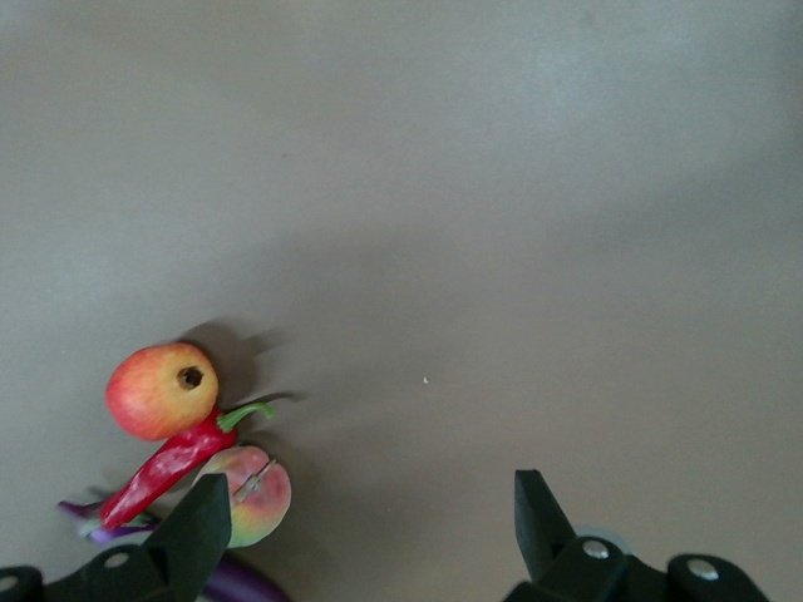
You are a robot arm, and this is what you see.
How long is a straight line from the fingertips to the fruit seen at (163, 389)?
=> ~24.8 centimeters
Which way, and how far, should the hand shift sideways to be centered on the red chili pepper?
=> 16.4 centimeters left
